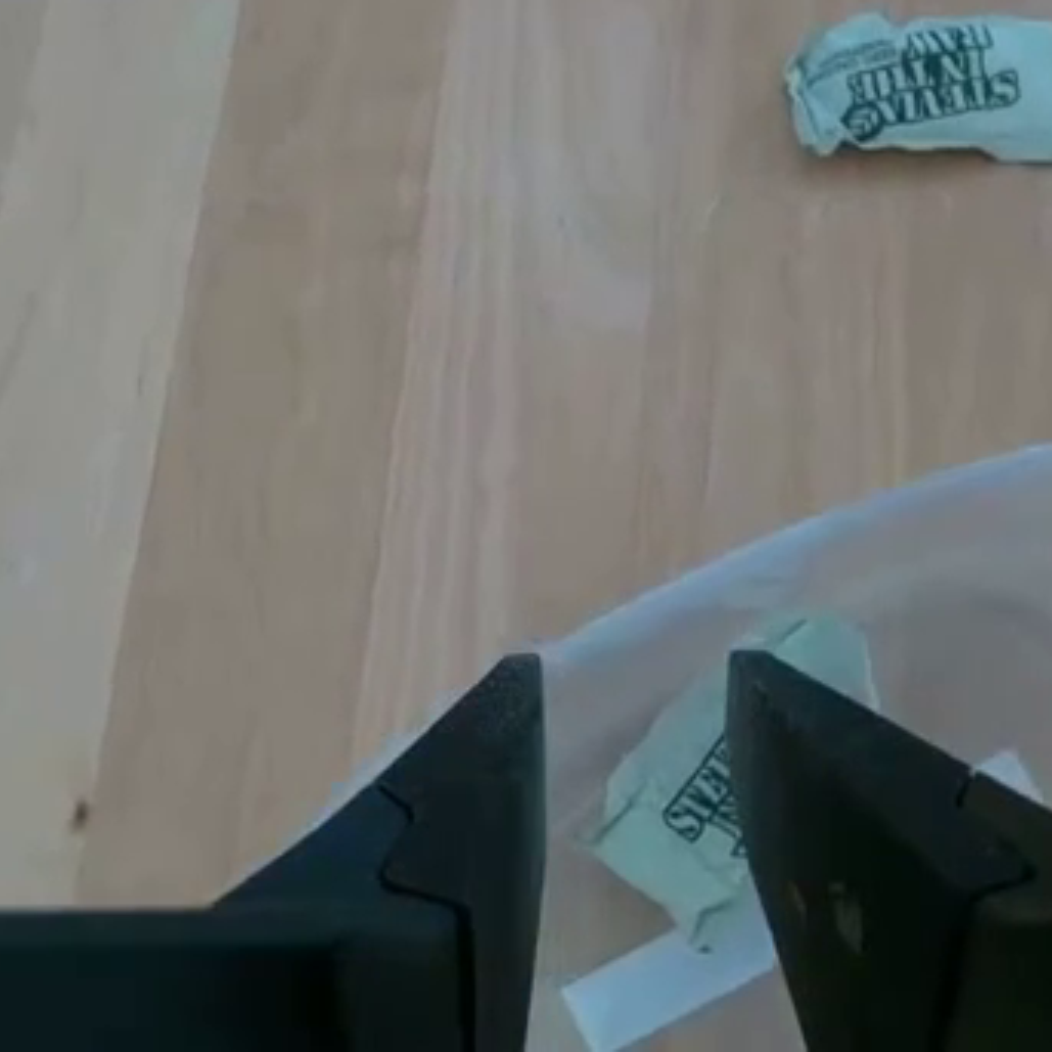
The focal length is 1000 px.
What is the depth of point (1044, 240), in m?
0.182
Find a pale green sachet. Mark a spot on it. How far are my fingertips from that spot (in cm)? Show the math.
Where the fingertips would meet: pixel (628, 685), depth ≈ 11.0 cm
Pale green sachet: pixel (946, 84), depth ≈ 18.6 cm
Ahead = object depth - fingertip depth = 18.6 - 11.0 = 7.6 cm
Right of the fingertips ≈ 6.7 cm
Down from the fingertips ≈ -10.0 cm
Straight-line distance = √(ahead² + right² + down²) = √(7.6² + 6.7² + (-10.0)²) = 14.2 cm
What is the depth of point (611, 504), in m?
0.180
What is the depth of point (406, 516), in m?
0.184
